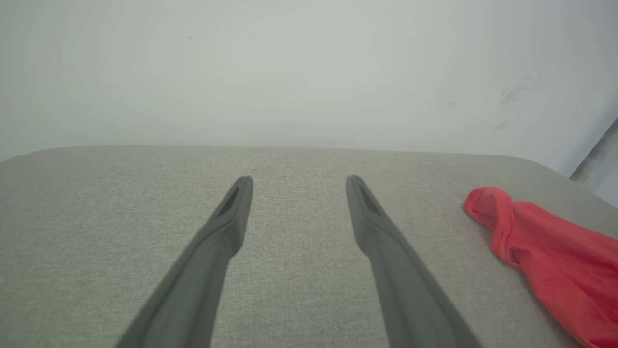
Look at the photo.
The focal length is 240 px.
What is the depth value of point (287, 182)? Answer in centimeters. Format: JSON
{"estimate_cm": 33.6}

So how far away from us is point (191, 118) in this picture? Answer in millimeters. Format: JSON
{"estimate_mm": 549}

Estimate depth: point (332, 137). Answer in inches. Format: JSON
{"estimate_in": 24.9}

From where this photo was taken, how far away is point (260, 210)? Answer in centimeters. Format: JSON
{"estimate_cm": 28.2}

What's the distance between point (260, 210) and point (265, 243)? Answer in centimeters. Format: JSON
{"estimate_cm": 5.0}

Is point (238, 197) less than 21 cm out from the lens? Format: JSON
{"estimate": true}

